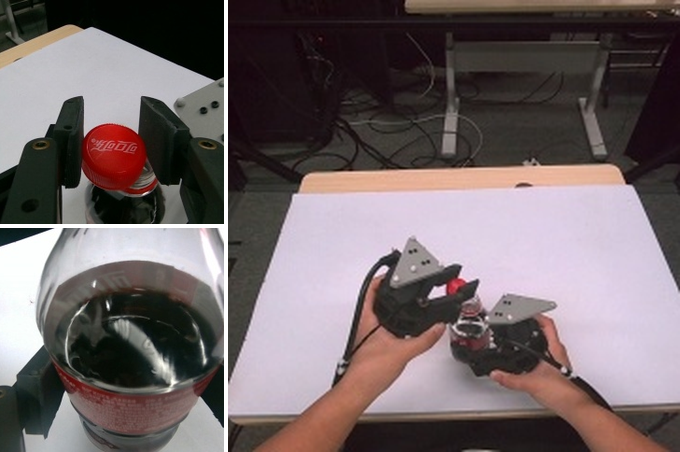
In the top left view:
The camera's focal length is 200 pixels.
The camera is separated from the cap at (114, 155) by 9.0 centimeters.
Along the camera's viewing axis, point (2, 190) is 6.8 centimeters out.
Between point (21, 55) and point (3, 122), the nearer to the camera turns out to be point (3, 122).
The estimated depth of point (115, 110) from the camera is 39.8 centimeters.
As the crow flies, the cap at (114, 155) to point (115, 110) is 30.8 centimeters.
